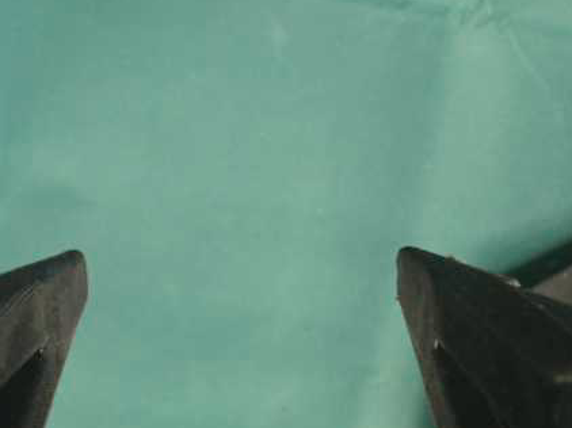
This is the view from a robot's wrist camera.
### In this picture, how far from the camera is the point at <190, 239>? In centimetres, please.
I'd estimate 36 cm.

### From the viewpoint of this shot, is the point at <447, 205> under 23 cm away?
no

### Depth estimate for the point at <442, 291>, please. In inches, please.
Depth: 5 in.

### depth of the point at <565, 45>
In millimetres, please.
The depth is 339 mm.

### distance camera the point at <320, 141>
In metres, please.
Roughly 0.35 m.

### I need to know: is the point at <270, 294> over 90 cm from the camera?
no

